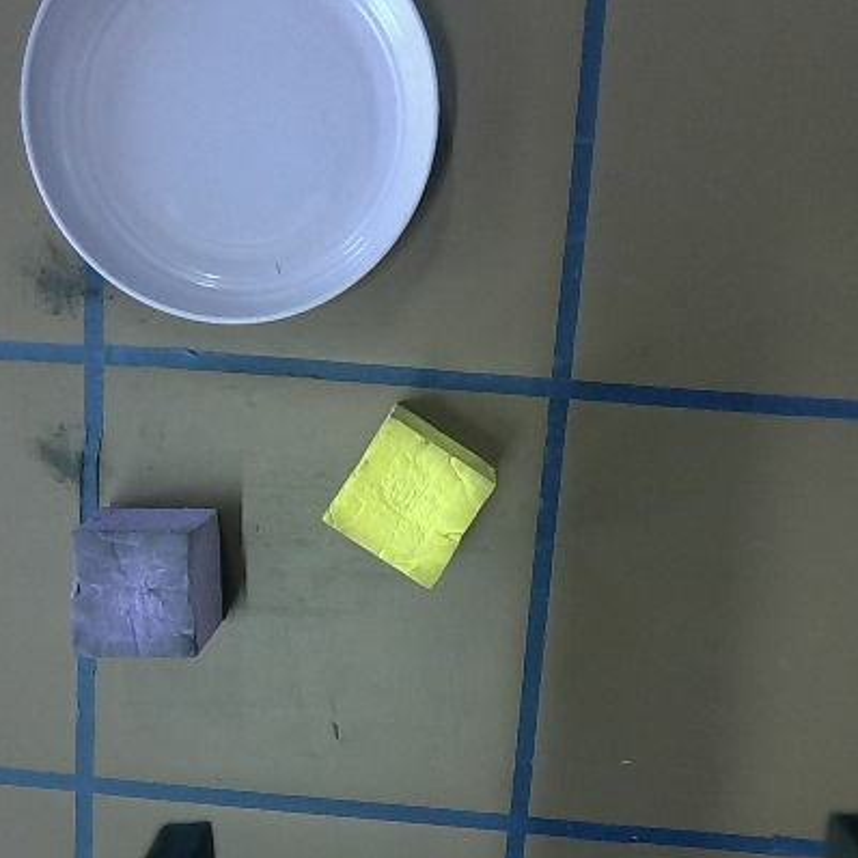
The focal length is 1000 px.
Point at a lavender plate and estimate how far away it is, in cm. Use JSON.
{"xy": [233, 139], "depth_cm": 49.6}
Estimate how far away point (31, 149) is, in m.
0.478
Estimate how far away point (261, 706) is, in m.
0.545
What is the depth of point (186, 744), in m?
0.551
